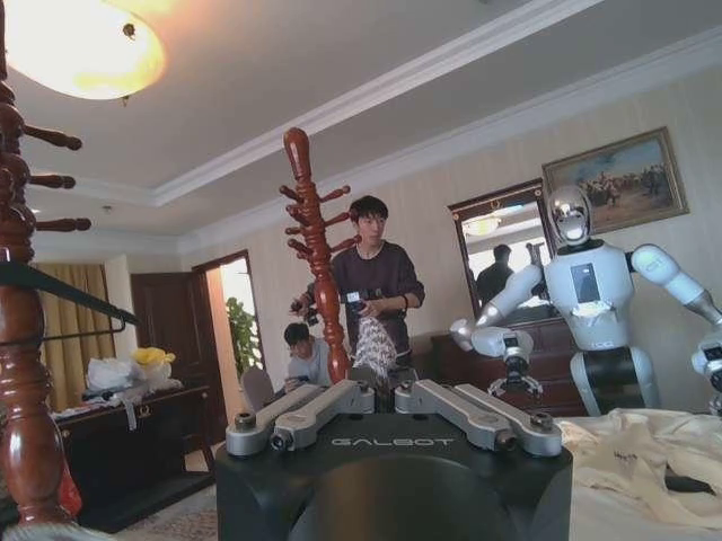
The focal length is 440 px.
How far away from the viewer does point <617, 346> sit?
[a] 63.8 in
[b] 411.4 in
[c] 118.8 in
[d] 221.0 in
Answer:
a
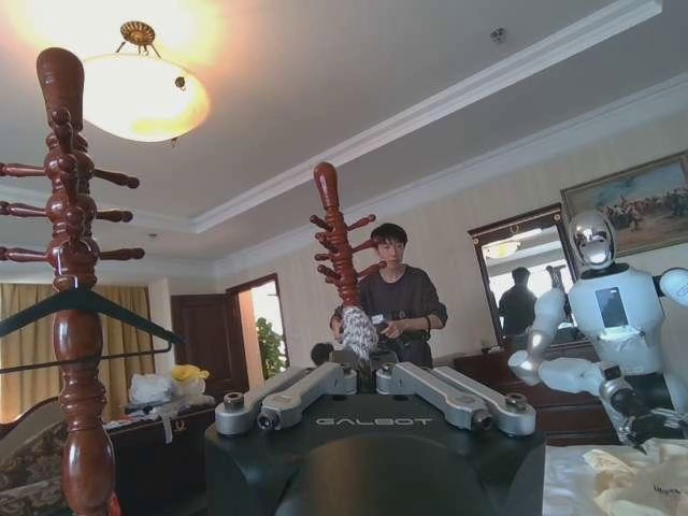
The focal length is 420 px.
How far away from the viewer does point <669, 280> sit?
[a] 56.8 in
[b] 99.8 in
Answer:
a
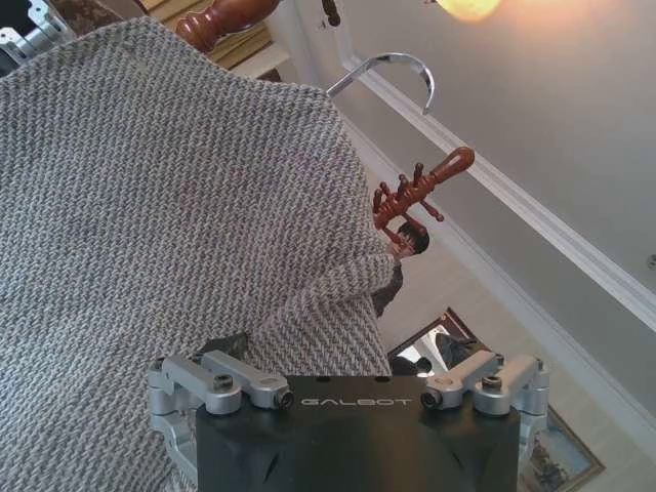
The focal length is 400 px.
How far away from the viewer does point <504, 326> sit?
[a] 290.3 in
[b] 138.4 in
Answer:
b
